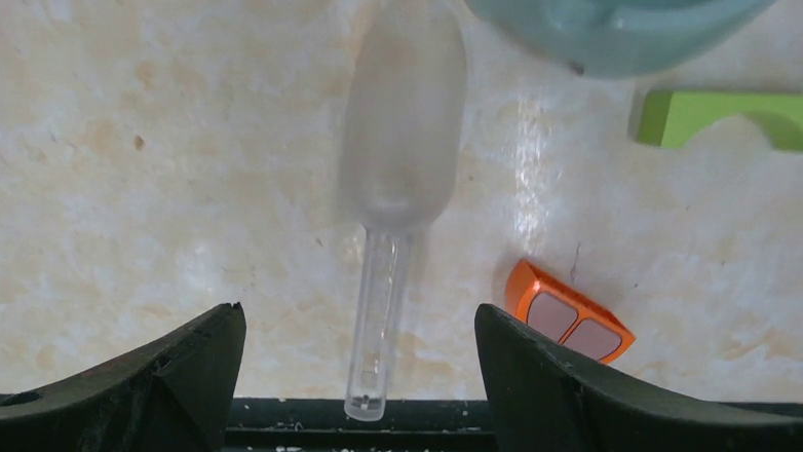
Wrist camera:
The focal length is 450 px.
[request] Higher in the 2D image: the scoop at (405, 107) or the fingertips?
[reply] the scoop at (405, 107)
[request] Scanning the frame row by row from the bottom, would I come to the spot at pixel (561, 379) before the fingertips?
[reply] yes
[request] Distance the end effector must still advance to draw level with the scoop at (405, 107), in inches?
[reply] 5.1
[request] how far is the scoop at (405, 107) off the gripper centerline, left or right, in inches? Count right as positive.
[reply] 0.9
